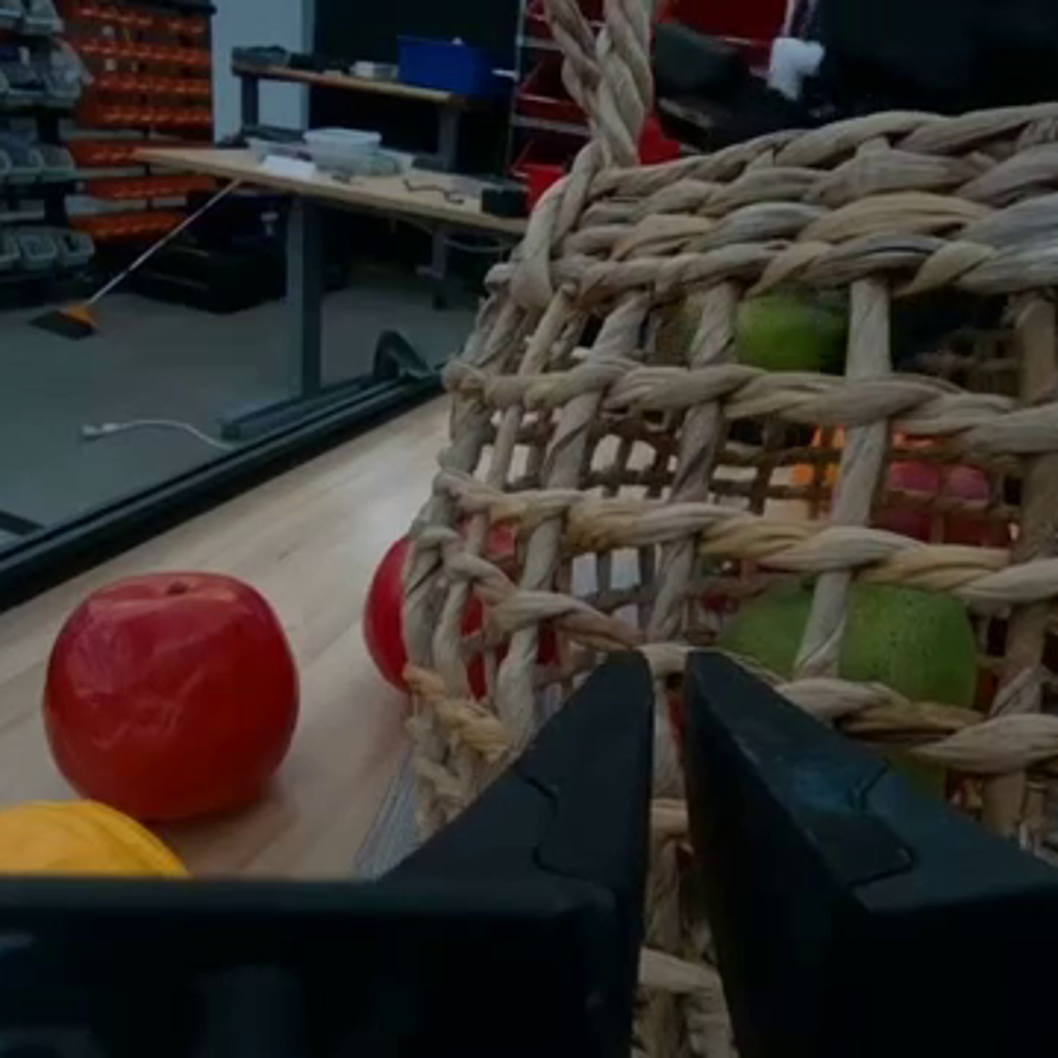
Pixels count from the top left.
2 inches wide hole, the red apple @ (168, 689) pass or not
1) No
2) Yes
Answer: 1
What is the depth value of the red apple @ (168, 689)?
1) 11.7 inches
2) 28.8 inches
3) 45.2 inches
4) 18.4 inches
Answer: 1
